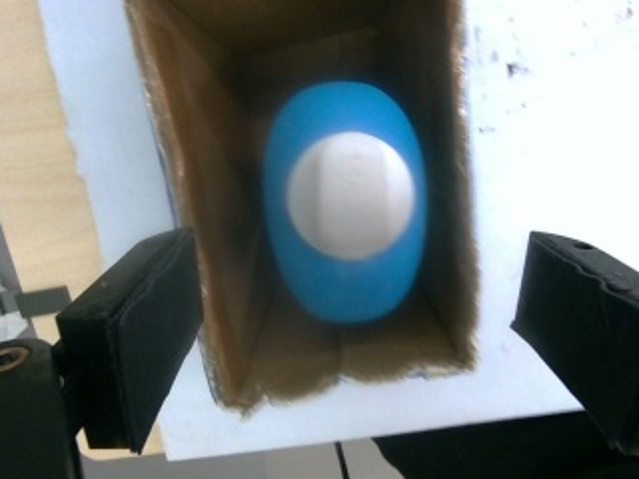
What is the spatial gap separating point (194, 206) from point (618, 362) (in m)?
0.12

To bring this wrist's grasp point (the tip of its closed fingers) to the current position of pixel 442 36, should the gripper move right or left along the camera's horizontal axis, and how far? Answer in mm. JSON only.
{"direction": "right", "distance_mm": 30}

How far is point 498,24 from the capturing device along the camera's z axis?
0.28m

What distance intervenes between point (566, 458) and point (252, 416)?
0.35 meters

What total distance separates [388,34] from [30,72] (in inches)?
10.00

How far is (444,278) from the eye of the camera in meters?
0.17

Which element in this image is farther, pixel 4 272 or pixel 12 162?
pixel 4 272

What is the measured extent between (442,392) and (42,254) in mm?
331

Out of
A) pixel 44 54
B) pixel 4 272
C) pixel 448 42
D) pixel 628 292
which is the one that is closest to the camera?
pixel 628 292

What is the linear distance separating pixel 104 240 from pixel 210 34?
0.609ft

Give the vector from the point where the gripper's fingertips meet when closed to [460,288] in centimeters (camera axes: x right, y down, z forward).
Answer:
(4.0, 0.9, 3.7)

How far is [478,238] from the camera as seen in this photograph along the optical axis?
30.8 cm

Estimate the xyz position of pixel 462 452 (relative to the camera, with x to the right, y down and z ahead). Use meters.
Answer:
(0.157, 0.234, 0.474)

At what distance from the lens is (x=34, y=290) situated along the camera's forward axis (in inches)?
13.67

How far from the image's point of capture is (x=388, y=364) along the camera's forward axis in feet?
0.52

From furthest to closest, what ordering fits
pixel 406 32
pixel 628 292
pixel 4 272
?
1. pixel 4 272
2. pixel 406 32
3. pixel 628 292

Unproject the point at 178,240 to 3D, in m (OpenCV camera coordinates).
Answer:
(-0.030, 0.000, 0.094)

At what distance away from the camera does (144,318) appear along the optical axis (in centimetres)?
7.5

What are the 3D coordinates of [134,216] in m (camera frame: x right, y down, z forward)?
(-0.137, -0.017, 0.320)

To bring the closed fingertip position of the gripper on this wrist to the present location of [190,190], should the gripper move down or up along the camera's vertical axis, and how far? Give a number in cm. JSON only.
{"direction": "up", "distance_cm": 2.4}

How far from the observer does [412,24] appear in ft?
0.58

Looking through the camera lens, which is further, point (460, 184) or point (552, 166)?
point (552, 166)

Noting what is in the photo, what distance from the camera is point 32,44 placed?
302 millimetres

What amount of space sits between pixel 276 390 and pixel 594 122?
27.2 centimetres

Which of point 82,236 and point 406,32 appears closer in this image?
point 406,32

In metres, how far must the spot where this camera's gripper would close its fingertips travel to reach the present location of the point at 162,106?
0.08

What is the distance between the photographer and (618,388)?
7.2cm
